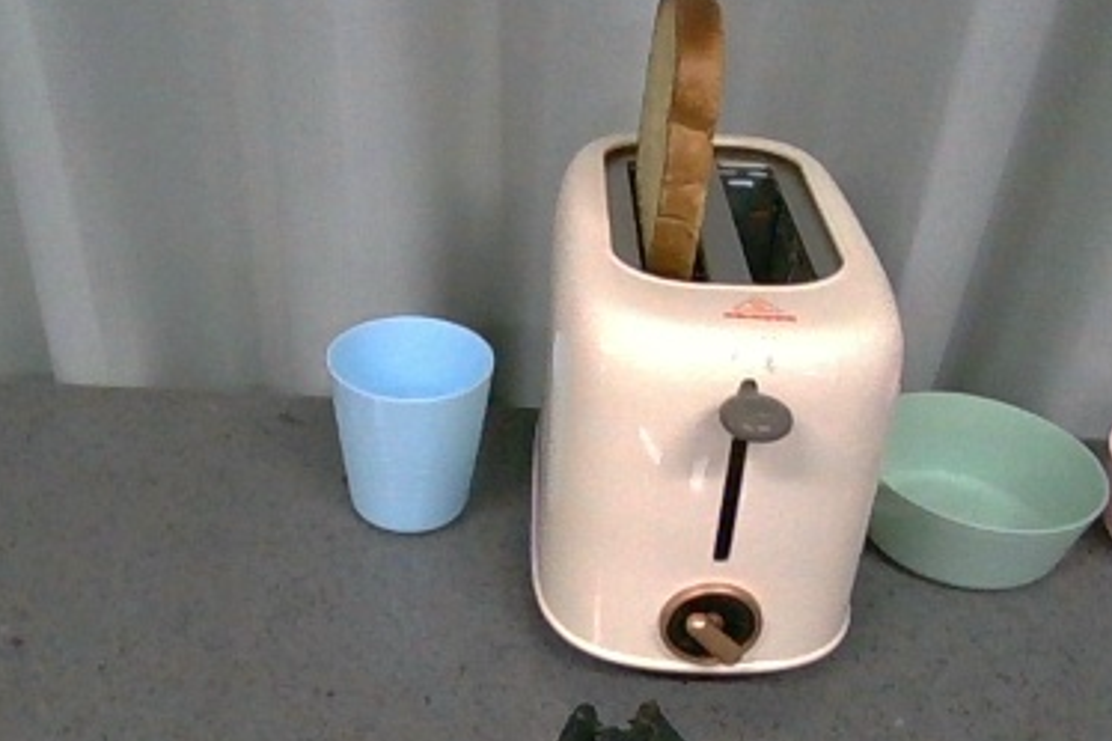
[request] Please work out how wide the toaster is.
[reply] My estimate is 12.6 cm.
